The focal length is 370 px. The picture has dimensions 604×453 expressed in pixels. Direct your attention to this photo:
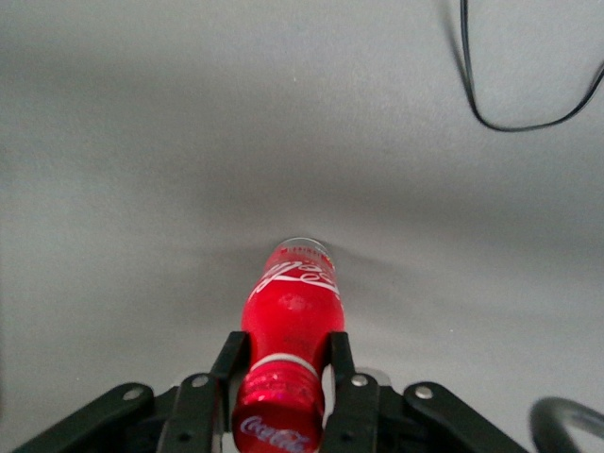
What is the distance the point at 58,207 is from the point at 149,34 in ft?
0.48

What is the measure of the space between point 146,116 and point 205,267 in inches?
4.79

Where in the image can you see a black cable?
(516, 129)

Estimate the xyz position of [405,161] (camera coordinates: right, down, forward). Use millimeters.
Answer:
(74, -49, 272)

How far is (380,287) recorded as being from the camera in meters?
0.29

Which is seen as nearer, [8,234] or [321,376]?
[321,376]

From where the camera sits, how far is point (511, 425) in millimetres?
302

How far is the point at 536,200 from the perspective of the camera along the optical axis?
10.86 inches

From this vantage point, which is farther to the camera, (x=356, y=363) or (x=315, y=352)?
(x=356, y=363)

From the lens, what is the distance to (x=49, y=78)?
266 mm

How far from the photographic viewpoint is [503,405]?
300 mm

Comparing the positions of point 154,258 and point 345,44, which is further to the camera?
point 154,258

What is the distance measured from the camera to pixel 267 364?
0.12 m

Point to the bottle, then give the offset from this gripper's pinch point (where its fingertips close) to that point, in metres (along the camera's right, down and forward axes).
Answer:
[291,316], offset (0.004, -0.017, -0.007)

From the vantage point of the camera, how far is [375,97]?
26.6cm

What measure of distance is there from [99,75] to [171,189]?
0.10 meters

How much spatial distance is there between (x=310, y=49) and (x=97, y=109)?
0.16 m

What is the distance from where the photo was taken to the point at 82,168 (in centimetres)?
27.5

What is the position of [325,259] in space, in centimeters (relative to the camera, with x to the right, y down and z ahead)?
(1.3, 2.2, 24.7)
